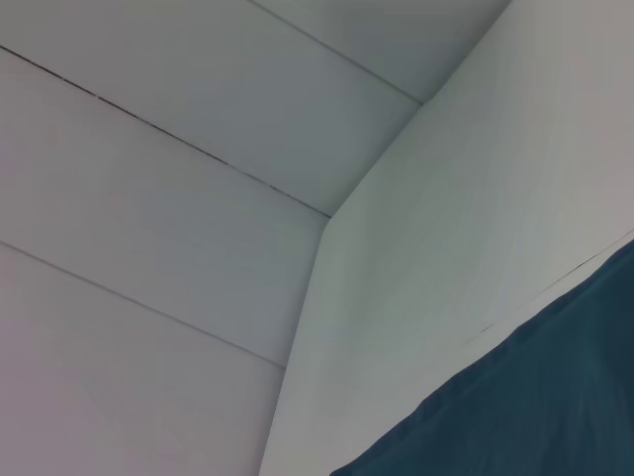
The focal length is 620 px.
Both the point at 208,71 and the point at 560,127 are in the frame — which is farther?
the point at 208,71

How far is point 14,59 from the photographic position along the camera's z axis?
4.105 feet

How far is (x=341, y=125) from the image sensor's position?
1.183m

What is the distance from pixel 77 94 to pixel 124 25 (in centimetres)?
22.6

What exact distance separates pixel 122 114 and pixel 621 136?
3.388 feet

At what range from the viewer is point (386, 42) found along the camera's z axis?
3.372 ft

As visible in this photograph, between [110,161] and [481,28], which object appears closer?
[481,28]

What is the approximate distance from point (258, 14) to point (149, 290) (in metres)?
0.520

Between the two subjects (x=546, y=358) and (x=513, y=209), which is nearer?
(x=546, y=358)

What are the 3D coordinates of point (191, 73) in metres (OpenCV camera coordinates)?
(-0.234, -0.308, 1.167)

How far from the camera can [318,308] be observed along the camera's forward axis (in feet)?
3.793

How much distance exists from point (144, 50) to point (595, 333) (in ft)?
3.200

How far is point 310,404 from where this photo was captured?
93.8 centimetres

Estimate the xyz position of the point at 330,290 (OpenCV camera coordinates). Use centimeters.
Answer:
(2.5, 9.5, 112.7)

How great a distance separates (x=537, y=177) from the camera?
2.015 ft

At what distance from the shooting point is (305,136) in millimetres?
1224

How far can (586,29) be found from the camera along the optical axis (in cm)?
66.4
